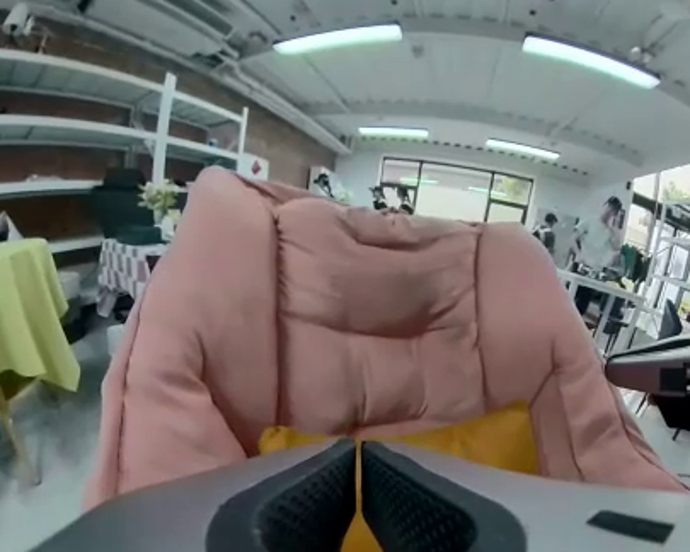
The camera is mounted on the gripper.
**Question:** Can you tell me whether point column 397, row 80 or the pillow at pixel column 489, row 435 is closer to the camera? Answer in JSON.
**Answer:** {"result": "pillow at pixel column 489, row 435"}

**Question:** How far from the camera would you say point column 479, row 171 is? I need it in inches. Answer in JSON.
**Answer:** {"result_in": 187.7}

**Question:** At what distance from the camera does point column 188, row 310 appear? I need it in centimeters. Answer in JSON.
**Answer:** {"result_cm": 23.2}

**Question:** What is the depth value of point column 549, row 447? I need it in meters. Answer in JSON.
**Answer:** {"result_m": 0.265}

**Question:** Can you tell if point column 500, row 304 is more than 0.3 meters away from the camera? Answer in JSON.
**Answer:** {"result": true}

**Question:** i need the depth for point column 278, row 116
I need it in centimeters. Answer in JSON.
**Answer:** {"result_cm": 390.3}

